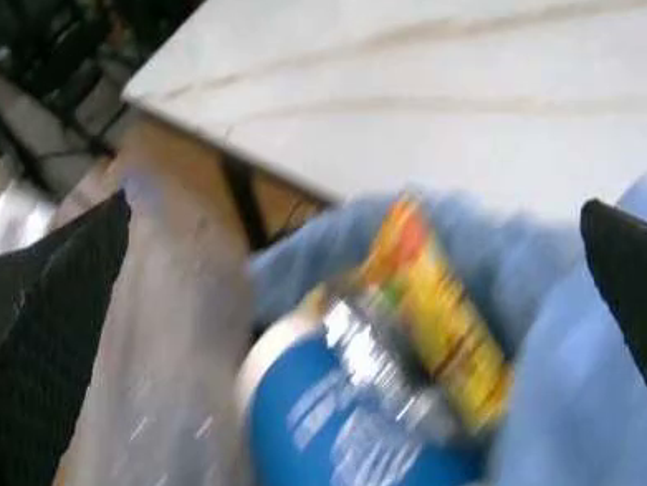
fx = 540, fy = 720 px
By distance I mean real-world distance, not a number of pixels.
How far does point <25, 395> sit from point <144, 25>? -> 96 inches
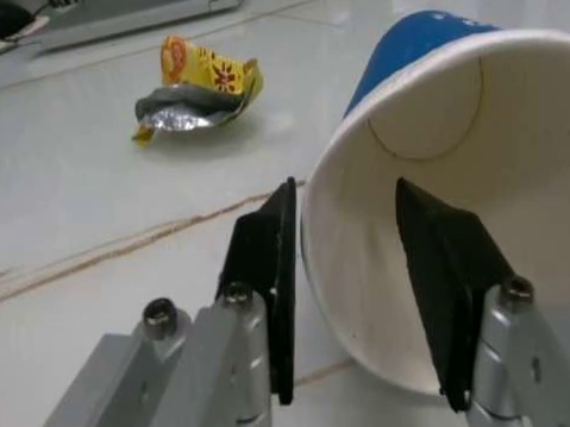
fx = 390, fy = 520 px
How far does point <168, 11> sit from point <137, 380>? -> 19 inches
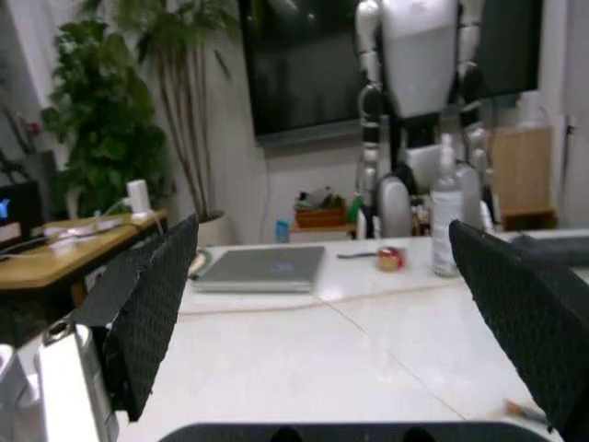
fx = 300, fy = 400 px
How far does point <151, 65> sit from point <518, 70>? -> 112 inches
